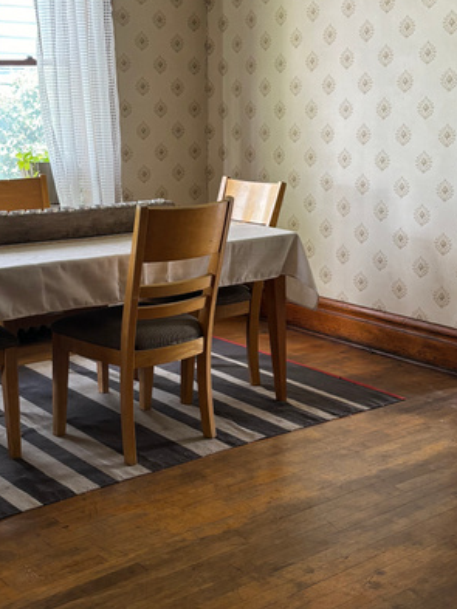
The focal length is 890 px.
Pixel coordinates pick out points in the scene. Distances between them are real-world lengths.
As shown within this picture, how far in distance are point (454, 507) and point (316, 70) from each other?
290cm

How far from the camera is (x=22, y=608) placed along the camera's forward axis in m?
2.44

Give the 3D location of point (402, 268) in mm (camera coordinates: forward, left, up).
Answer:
(4795, -934, 195)

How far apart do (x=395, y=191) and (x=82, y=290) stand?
7.14 feet

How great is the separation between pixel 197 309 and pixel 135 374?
98cm

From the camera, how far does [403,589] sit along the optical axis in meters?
2.53

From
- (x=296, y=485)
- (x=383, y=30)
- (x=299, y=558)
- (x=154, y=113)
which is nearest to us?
(x=299, y=558)

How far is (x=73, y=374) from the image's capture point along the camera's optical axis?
14.8 feet

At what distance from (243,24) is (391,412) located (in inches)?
109

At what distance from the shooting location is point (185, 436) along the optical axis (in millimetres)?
3664

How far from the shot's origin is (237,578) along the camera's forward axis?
8.51 ft

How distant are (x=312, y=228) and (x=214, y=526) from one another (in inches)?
107

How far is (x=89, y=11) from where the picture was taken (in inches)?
198

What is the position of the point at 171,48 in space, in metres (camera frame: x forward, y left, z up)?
(5.56, 0.37, 1.63)

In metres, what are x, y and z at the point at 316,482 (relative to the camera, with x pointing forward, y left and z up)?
(3.24, -0.32, -0.63)

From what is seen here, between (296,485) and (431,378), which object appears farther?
(431,378)

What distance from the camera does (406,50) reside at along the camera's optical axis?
4.57 metres

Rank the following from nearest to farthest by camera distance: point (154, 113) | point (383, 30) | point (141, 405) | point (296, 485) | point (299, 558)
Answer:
point (299, 558) → point (296, 485) → point (141, 405) → point (383, 30) → point (154, 113)

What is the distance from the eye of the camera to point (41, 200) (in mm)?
4297

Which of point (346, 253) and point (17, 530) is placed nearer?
point (17, 530)

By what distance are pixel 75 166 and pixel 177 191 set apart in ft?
2.88

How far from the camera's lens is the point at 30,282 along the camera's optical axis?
308cm

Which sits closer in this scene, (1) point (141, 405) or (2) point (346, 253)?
(1) point (141, 405)
